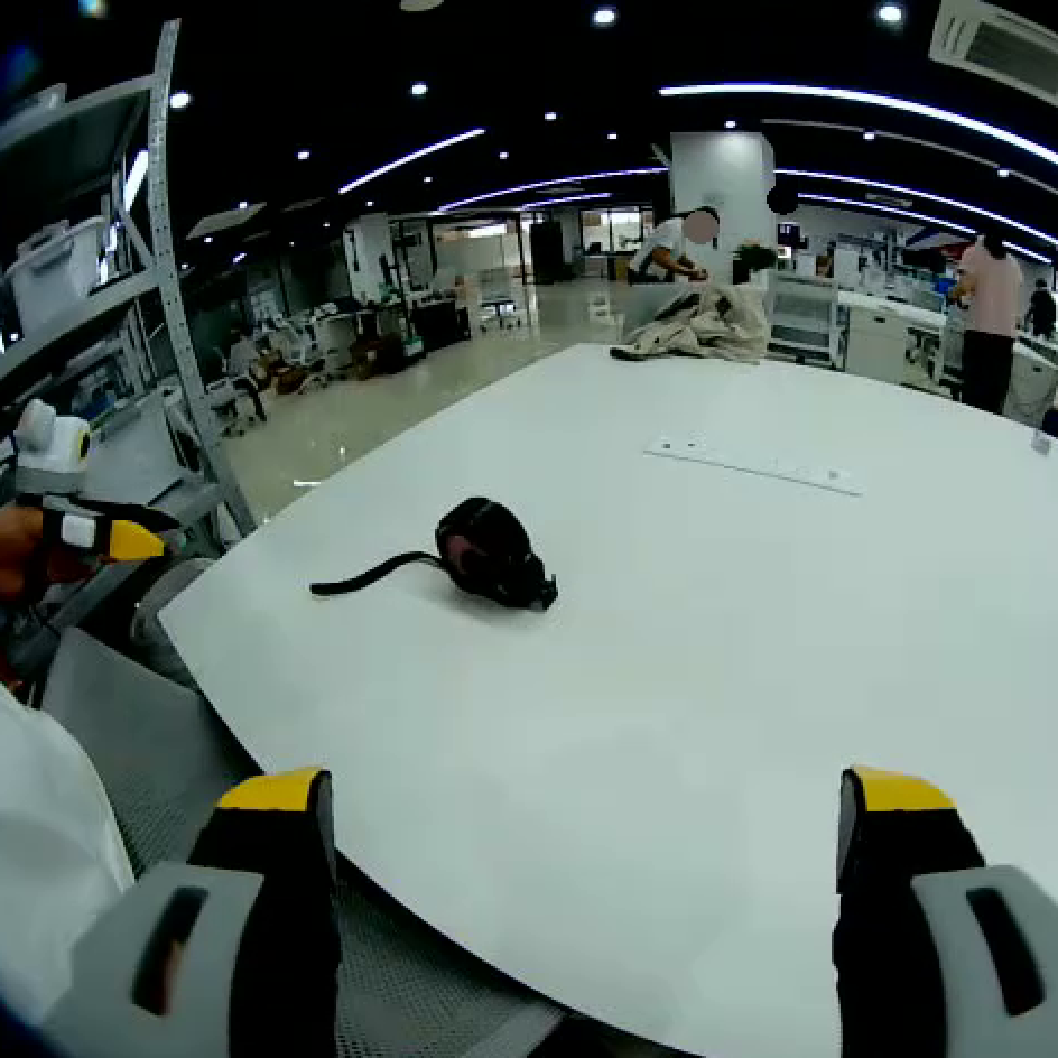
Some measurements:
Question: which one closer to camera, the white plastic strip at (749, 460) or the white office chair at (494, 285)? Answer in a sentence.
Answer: The white plastic strip is nearer.

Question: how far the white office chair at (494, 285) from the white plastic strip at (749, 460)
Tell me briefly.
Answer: Straight line: 574.5 centimeters.

